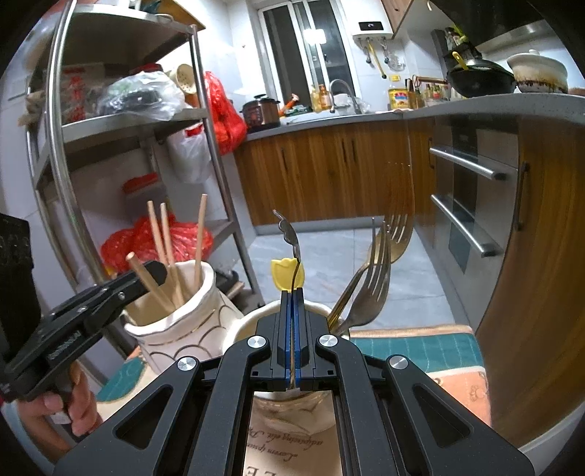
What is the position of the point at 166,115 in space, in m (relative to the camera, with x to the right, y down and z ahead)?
(-0.331, -0.332, 0.451)

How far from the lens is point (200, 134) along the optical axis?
0.812 meters

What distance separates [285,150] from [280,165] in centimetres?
11.1

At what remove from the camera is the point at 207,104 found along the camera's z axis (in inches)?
25.24

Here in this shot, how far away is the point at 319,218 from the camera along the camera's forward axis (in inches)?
62.96

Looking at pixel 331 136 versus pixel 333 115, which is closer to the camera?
pixel 331 136

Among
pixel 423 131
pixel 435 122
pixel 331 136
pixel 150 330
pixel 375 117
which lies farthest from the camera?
pixel 331 136

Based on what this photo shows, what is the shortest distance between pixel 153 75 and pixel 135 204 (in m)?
0.457

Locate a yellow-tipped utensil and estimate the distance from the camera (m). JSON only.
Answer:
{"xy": [283, 272], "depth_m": 0.153}

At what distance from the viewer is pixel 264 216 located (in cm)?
170.3

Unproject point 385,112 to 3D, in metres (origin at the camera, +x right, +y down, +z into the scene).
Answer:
(0.561, -0.789, 1.125)

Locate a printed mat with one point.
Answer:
(293, 450)

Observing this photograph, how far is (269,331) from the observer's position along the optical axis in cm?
9.0

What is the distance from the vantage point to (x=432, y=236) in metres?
1.007

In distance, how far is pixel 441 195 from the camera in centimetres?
80.9

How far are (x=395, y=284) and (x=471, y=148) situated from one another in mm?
720

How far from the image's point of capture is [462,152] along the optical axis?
53.6 centimetres

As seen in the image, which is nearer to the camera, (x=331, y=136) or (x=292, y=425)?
(x=292, y=425)

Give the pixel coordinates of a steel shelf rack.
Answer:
(212, 120)

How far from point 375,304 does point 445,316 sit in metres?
0.902

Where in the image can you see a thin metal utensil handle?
(291, 237)

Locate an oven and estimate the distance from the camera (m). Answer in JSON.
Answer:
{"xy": [464, 204], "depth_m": 0.594}
